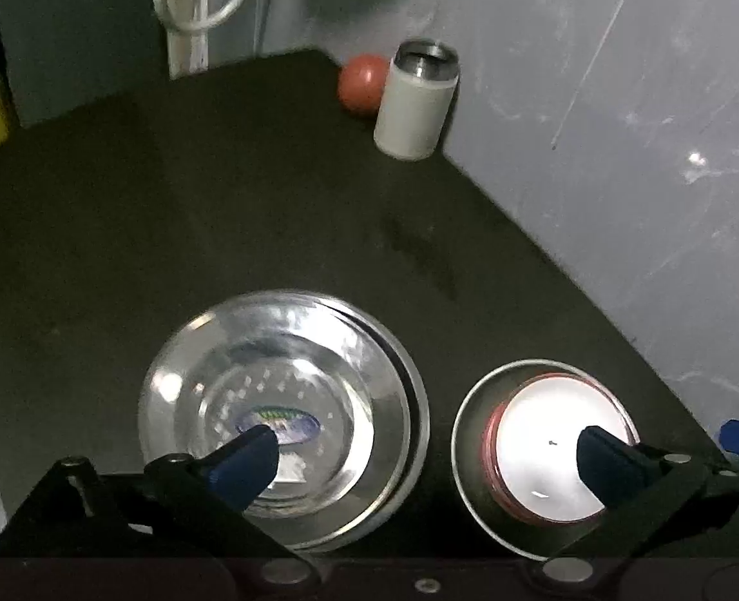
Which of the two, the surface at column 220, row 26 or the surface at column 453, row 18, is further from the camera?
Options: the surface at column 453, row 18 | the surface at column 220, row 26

the surface at column 220, row 26

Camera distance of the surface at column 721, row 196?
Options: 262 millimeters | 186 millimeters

262 millimeters

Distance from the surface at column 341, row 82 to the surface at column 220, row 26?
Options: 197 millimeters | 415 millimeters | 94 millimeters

415 millimeters

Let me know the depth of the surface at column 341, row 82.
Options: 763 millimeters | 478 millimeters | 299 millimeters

478 millimeters

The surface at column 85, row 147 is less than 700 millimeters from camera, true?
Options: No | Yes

Yes

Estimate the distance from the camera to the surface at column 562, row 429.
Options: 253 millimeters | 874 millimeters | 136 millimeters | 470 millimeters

253 millimeters

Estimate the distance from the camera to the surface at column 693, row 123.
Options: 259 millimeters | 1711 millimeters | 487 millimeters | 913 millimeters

259 millimeters

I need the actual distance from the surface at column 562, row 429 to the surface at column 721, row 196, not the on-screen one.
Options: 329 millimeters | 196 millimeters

196 millimeters

